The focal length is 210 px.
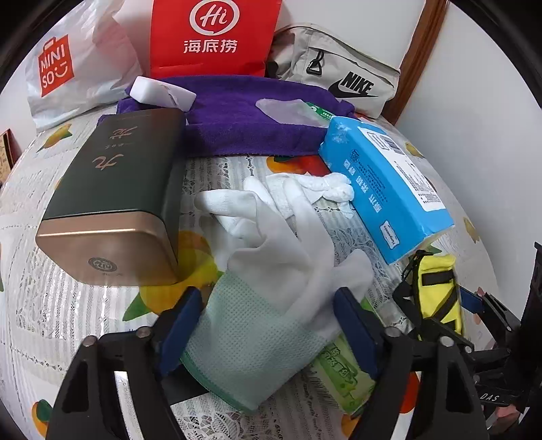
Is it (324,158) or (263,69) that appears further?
(263,69)

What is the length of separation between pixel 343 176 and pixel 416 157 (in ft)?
1.135

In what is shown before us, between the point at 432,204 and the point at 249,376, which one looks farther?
the point at 432,204

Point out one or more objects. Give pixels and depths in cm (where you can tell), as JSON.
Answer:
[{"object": "white Miniso bag", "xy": [68, 64]}, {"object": "grey Nike bag", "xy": [339, 74], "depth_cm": 32.2}, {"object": "purple towel", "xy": [244, 118]}, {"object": "small white packet", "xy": [159, 93], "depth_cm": 18.0}, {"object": "red paper bag", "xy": [213, 37]}, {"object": "dark green tin", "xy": [115, 190], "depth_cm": 7.7}]

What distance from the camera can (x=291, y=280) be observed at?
0.109 meters

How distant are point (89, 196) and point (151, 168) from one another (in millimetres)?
36

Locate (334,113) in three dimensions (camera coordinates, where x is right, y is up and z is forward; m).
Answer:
(0.113, 0.206, 0.298)

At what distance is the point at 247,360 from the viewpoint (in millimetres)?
86

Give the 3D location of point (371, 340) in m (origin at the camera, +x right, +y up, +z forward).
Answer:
(0.041, -0.041, 0.067)

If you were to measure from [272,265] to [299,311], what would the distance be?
29 mm

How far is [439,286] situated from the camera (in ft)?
0.439

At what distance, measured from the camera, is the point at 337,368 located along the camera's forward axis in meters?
0.090

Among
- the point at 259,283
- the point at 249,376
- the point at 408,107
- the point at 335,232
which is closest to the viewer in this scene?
the point at 249,376

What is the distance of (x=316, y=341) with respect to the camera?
0.093 m

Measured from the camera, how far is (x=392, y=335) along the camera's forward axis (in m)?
0.066

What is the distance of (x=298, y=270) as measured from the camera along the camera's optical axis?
0.372ft

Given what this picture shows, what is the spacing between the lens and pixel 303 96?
1.080ft

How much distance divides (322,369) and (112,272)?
127mm
